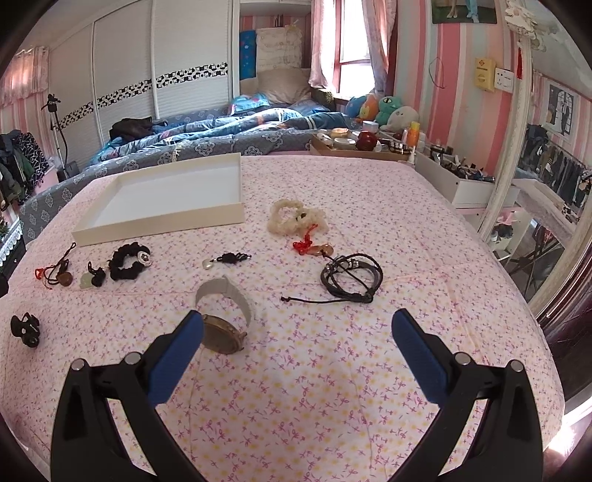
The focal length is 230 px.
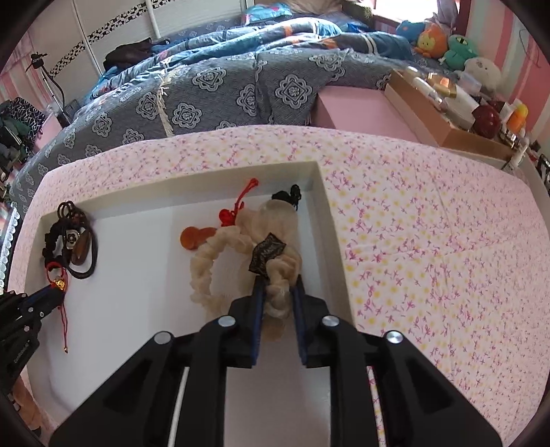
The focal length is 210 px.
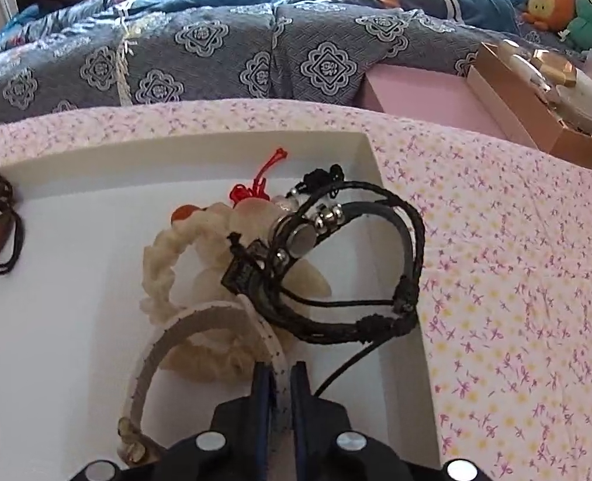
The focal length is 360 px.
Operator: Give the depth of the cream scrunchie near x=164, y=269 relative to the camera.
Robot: 0.132 m.
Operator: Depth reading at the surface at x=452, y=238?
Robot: 0.189 m.
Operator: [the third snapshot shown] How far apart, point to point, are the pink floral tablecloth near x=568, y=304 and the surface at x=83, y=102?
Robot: 0.695 m.
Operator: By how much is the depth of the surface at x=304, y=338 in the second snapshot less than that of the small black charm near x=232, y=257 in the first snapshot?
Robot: 0.200 m.
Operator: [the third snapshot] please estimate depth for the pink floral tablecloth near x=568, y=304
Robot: 0.166 m.
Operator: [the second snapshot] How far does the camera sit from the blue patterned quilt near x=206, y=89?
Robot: 0.407 m.
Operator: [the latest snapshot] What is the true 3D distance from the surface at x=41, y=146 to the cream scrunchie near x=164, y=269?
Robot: 0.214 m.
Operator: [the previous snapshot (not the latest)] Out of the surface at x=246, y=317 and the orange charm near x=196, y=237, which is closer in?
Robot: The surface at x=246, y=317.
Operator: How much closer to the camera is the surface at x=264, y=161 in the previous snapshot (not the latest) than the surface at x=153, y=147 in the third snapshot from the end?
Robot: 1.088 m.
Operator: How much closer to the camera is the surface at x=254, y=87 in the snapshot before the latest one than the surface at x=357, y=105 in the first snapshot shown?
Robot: 0.915 m.
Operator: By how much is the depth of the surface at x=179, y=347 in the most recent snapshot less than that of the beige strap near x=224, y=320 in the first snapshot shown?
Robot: 0.040 m.
